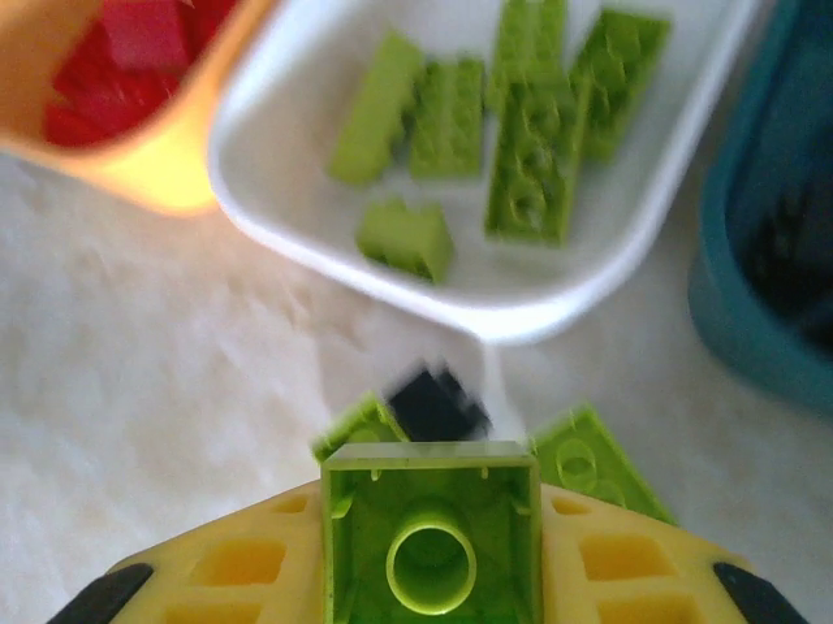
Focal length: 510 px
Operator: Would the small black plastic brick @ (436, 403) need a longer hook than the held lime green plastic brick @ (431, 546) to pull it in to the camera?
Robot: yes
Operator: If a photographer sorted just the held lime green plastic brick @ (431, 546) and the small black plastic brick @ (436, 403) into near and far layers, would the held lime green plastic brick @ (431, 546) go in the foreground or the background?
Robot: the foreground
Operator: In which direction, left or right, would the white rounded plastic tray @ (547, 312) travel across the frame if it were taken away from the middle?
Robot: right
